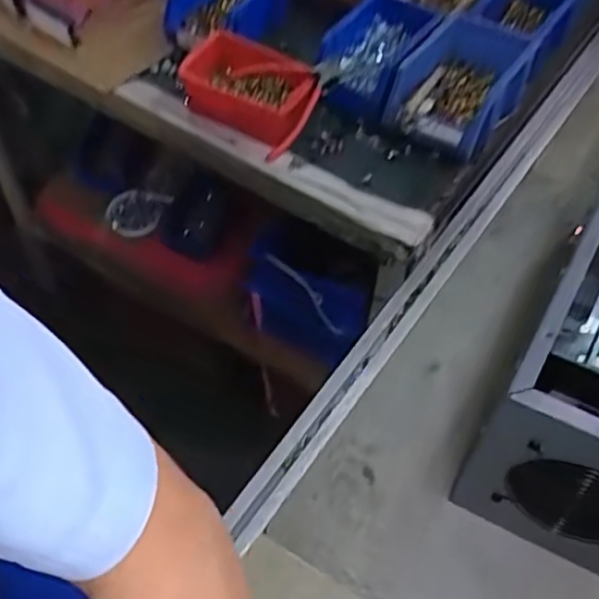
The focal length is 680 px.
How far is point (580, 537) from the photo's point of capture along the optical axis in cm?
55.4

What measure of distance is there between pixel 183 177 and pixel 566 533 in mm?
922

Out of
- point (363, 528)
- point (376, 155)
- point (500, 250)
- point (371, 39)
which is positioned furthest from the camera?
point (371, 39)

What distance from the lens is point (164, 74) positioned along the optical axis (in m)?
0.966

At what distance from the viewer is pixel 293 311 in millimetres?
1035

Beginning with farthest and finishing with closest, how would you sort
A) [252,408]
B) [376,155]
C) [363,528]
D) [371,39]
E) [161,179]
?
[161,179] > [252,408] > [371,39] > [376,155] > [363,528]

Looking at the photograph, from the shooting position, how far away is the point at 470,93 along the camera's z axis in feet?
3.045

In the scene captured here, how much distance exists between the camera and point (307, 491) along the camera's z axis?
65.0 cm

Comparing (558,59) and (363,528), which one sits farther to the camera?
(558,59)

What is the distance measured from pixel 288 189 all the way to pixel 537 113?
366 mm

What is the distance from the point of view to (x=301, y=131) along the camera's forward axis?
34.00 inches

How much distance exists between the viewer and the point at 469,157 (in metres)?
0.853

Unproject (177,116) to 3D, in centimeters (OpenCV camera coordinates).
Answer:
(-15.1, -21.3, 92.5)

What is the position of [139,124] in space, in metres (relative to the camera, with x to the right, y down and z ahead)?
(-0.208, -0.213, 0.965)

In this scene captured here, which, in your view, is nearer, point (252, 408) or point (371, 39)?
point (371, 39)

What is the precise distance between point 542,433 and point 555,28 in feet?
1.984

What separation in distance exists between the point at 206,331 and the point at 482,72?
572 millimetres

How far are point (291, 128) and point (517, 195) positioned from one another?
0.963 feet

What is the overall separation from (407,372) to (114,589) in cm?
50.6

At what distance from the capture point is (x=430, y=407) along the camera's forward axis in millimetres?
689

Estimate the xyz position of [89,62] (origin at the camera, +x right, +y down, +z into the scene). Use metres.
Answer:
(-0.273, -0.292, 0.986)

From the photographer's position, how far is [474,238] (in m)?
0.842

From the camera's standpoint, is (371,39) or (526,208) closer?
(526,208)
